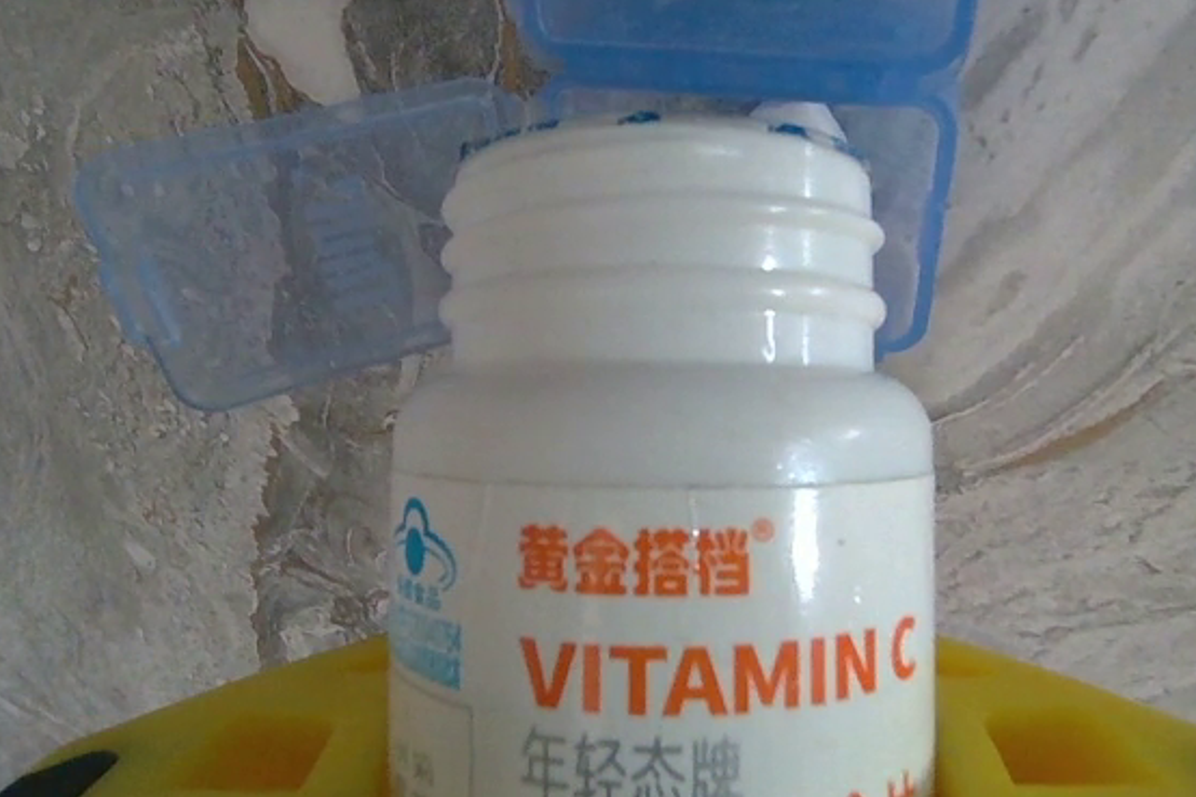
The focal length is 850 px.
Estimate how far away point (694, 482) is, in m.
0.055
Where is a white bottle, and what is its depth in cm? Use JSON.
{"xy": [663, 623], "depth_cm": 5.5}
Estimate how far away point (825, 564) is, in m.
0.057
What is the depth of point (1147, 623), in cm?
12.2
